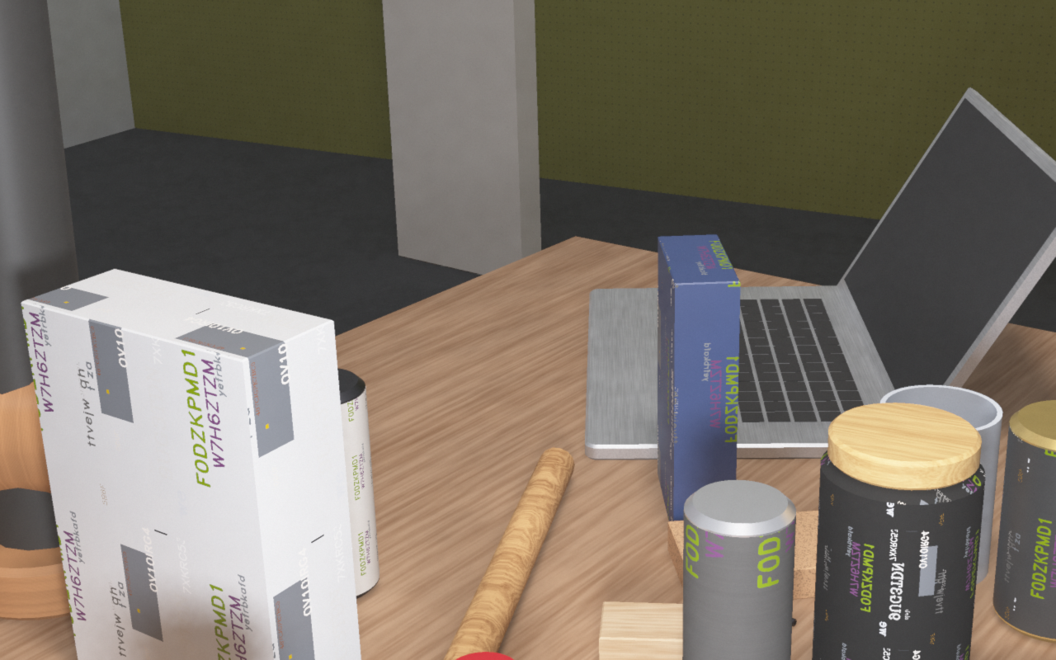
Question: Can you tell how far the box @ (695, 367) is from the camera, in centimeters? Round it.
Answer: I'd estimate 91 cm.

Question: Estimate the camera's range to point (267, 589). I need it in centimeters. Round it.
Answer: Roughly 71 cm.

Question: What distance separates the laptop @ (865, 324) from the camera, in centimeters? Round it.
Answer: Approximately 124 cm.

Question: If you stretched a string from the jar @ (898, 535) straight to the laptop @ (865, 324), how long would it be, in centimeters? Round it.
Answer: Roughly 55 cm.

